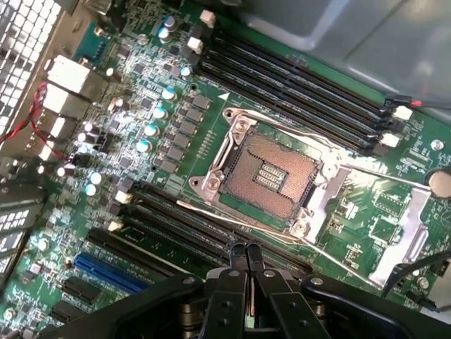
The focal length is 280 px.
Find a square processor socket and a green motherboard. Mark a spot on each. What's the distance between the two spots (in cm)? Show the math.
Square processor socket: pixel (270, 176), depth ≈ 20.2 cm
Green motherboard: pixel (361, 226), depth ≈ 20.1 cm
Offset in the image plane ≈ 7.6 cm
Depth offset = 20.2 - 20.1 = 0.1 cm
Total distance = √(offset in the image plane² + depth offset²) = √(7.6² + 0.1²) = 7.6 cm
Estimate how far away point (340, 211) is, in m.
0.202
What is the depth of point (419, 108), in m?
0.194
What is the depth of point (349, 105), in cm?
19.8
